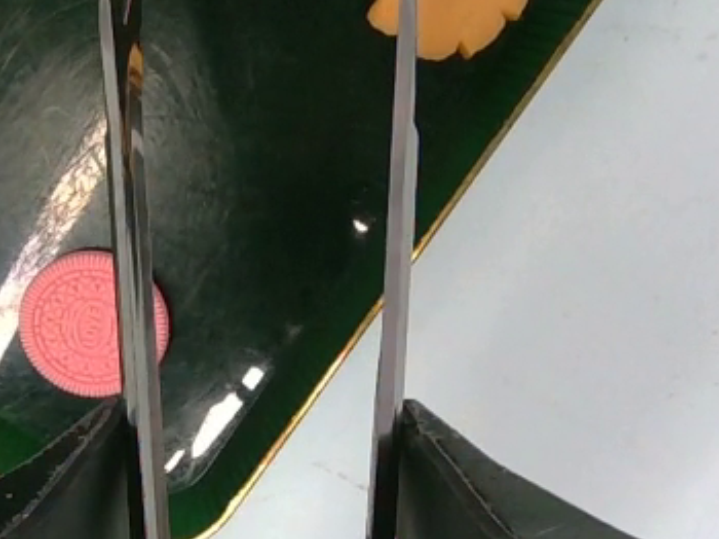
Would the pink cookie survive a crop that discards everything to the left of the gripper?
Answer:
No.
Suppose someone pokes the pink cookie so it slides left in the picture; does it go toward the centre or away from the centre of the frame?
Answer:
Away from the centre.
